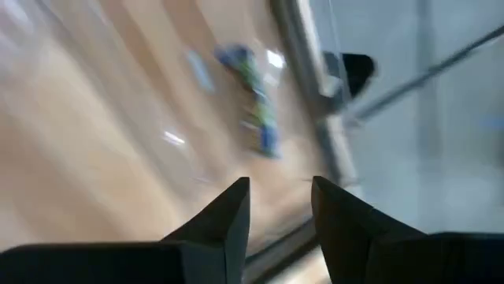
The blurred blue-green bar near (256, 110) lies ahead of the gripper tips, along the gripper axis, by 19.3 cm.
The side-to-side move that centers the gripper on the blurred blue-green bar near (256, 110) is 1.1 cm to the left.
